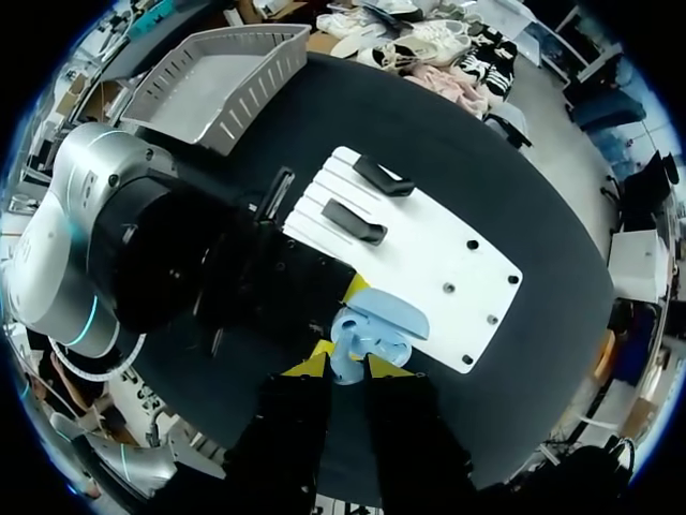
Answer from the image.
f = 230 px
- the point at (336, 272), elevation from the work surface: 132 mm
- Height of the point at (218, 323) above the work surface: 139 mm
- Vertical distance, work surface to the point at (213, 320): 140 mm
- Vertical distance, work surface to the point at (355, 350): 149 mm
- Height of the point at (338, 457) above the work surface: 0 mm
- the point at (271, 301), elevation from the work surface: 134 mm
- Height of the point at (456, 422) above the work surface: 0 mm
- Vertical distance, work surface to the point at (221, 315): 140 mm
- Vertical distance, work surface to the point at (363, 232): 31 mm
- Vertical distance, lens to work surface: 258 mm
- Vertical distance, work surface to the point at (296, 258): 134 mm
